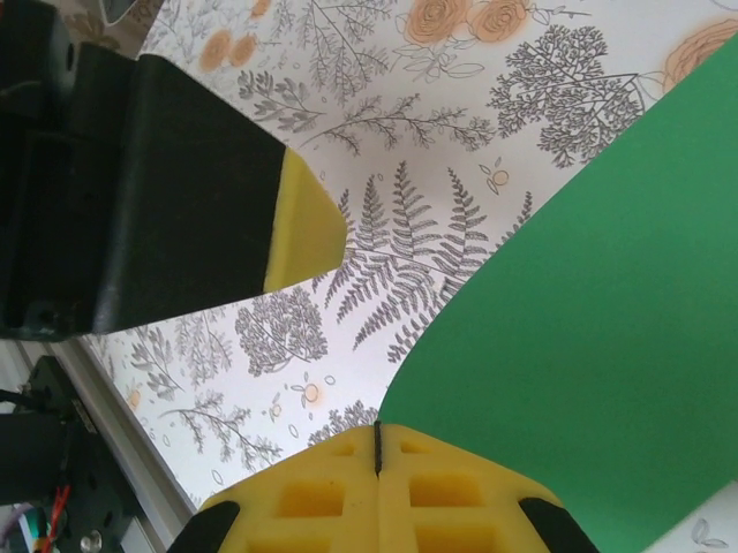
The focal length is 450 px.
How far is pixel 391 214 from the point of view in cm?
23.8

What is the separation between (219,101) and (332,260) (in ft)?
0.171

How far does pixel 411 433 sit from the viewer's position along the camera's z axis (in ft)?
0.275

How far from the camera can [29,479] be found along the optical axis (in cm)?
30.8

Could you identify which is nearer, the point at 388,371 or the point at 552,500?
the point at 552,500

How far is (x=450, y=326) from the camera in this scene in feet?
0.503

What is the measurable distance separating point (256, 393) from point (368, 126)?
0.168m

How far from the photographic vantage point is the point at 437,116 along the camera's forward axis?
0.778 feet

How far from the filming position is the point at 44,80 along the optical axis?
8.7cm

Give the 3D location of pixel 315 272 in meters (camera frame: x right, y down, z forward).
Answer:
(-0.015, -0.001, 0.123)

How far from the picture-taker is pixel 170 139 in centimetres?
9.4

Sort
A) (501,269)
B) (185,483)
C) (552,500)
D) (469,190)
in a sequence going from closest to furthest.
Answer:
(552,500) < (501,269) < (469,190) < (185,483)

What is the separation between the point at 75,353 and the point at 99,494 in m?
0.136

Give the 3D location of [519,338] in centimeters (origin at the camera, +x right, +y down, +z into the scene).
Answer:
(4.8, 2.0, 14.8)

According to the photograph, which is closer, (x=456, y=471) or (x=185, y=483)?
(x=456, y=471)

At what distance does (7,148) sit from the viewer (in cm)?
8.5

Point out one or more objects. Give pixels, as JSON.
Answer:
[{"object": "paper plane", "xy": [600, 311]}]

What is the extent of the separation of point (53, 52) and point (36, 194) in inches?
1.12
